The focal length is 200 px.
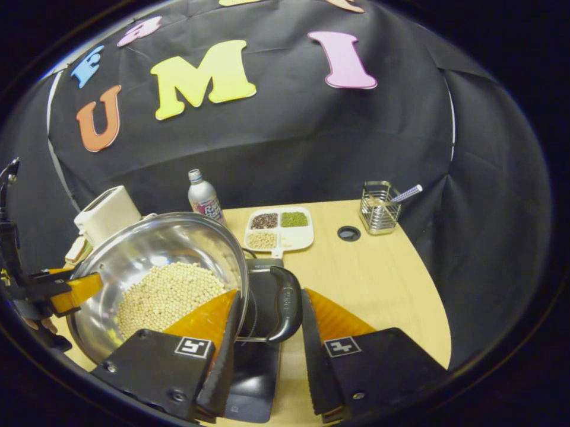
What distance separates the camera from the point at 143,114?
0.45 metres

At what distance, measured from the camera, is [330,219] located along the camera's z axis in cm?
48.7

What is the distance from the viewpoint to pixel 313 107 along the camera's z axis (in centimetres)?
49.8

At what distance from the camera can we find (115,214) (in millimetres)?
437

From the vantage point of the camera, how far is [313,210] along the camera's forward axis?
1.744ft

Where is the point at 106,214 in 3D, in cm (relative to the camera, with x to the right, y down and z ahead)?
(-54.2, -0.2, 39.2)

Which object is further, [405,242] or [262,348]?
[405,242]

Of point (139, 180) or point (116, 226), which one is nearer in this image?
point (116, 226)

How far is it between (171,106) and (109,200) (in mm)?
416

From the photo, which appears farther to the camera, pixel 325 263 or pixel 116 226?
pixel 116 226

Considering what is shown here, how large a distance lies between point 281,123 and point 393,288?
1.875 ft

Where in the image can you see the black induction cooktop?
(253, 374)

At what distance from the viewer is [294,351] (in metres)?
0.20

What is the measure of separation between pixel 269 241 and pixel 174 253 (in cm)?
23.3

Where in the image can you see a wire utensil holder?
(379,207)

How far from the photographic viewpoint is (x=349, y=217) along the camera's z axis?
1.584 feet

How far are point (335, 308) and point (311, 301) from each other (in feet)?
0.06

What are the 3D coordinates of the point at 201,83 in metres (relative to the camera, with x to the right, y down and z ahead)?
(-0.258, -0.491, 0.443)

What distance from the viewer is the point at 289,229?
44.9 cm
